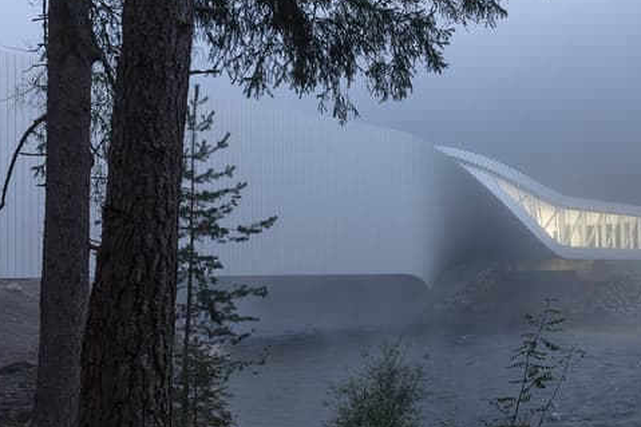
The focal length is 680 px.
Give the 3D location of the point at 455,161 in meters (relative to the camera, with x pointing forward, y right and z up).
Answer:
(41.67, 8.36, 3.20)

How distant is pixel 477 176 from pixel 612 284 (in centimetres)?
1629

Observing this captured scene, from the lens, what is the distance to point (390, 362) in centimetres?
791

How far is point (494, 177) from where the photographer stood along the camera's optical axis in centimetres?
4352

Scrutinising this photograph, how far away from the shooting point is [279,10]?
575 cm

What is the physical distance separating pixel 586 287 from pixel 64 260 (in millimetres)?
49678

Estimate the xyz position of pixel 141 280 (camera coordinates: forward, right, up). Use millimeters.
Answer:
(2943, -745, -285)

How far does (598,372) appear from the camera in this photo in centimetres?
1874

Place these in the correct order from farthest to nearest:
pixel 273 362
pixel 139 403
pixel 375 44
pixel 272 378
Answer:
1. pixel 273 362
2. pixel 272 378
3. pixel 375 44
4. pixel 139 403

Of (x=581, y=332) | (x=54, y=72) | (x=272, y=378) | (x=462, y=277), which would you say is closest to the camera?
(x=54, y=72)

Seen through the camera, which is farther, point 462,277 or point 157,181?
point 462,277

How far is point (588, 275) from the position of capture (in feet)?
170

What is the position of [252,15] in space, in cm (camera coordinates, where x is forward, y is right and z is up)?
(597, -56, 167)

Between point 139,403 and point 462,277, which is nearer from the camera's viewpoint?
point 139,403

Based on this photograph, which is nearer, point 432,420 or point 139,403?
point 139,403

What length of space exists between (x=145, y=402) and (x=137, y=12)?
1.68m

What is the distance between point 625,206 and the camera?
55.7 meters

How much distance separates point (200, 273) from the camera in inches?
307

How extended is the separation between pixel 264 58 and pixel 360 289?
4178 cm

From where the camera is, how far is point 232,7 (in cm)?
598

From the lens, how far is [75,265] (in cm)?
492

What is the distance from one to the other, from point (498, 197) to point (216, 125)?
19.1m

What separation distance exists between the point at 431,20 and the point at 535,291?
1870 inches
